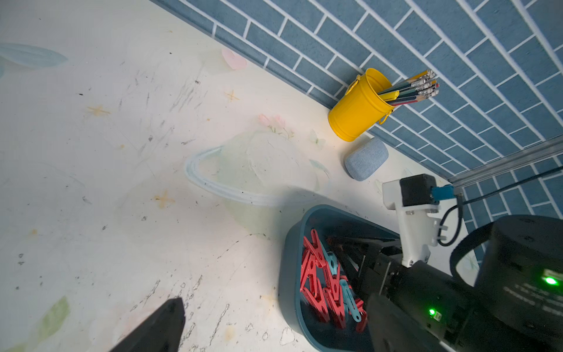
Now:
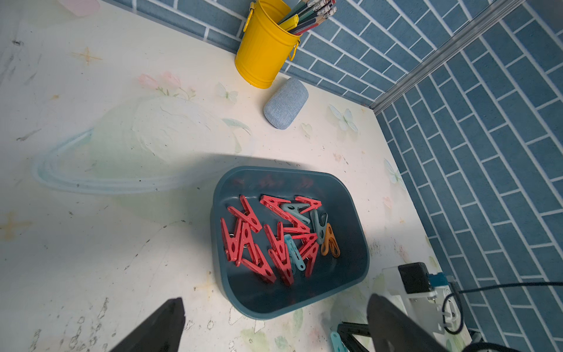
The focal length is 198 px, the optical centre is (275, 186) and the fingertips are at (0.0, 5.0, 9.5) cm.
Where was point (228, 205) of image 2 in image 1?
[303, 235]
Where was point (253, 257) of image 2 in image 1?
[313, 289]
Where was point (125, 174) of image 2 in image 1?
[234, 185]
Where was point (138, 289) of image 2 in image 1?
[222, 278]
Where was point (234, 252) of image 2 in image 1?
[300, 278]
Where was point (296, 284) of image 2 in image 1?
[346, 335]
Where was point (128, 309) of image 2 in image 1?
[212, 291]
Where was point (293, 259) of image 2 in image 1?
[348, 306]
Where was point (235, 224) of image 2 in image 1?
[304, 253]
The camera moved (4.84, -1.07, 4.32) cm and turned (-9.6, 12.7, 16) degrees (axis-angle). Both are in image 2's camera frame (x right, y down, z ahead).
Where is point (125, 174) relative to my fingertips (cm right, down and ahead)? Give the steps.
In image 1: (234, 185)
Lens distortion: small
With the camera's turn undone = (234, 185) rotated by (9.6, -12.7, -16) degrees = (182, 169)
Parallax in x = 182 - 125 = 57 px
Pixels from centre = 182 - 275 = -93 px
Depth = (focal length * move right - pixels from centre * move ahead) / parallax = (198 * 4.84 - (-93) * 4.32) / 57 = (958.32 - (-401.76)) / 57 = 1360.08 / 57 = 23.9 cm
Right of the camera = (x - centre x) * depth / focal length = (125 - 275) * 23.9 / 198 = -18.1 cm
Down from the camera = (y - centre y) * depth / focal length = (174 - 186) * 23.9 / 198 = -1.4 cm
Offset = (right, down, depth) - fingertips = (-18.1, -1.4, 23.9) - (0.0, 5.0, 9.5) = (-18.1, -6.4, 14.4) cm
If I closed now, would that point be between the fingertips? no
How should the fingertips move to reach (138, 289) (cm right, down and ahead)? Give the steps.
In image 1: (222, 278)
Lens distortion: small
With the camera's turn undone = (222, 278) rotated by (9.6, -12.7, -16) degrees = (201, 262)
Parallax in x = 201 - 138 = 63 px
Pixels from centre = 201 - 275 = -74 px
Depth = (focal length * move right - pixels from centre * move ahead) / parallax = (198 * 4.84 - (-74) * 4.32) / 63 = (958.32 - (-319.68)) / 63 = 1278 / 63 = 20.3 cm
Right of the camera ≈ -14.1 cm
Down from the camera ≈ 9.8 cm
Offset = (right, down, depth) - fingertips = (-14.1, 9.8, 20.3) - (0.0, 5.0, 9.5) = (-14.1, 4.8, 10.8) cm
If I closed now, would that point be between the fingertips? no
